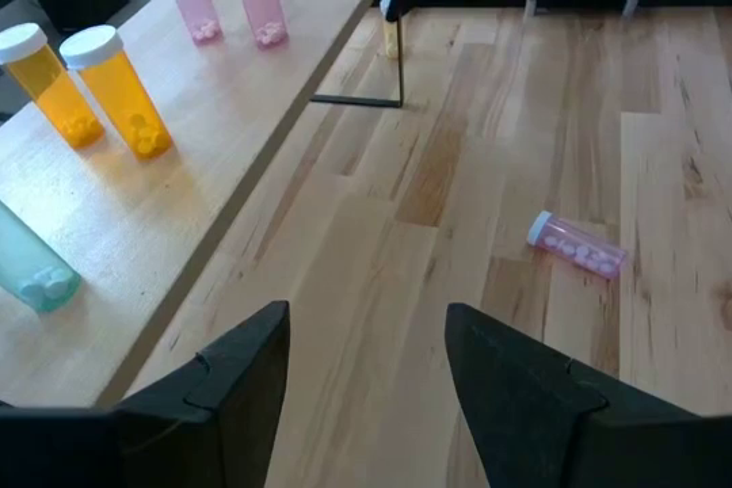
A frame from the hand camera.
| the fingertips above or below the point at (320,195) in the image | Below |
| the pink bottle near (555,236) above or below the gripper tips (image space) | Above |
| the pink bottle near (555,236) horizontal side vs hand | Right |
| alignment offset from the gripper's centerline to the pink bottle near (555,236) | Right: 0.150 m, down: 0.047 m |
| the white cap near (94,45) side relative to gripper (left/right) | Left |
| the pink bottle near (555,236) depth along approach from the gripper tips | 0.209 m |
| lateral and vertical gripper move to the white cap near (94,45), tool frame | Left: 0.117 m, up: 0.074 m |
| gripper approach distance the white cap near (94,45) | 0.113 m |
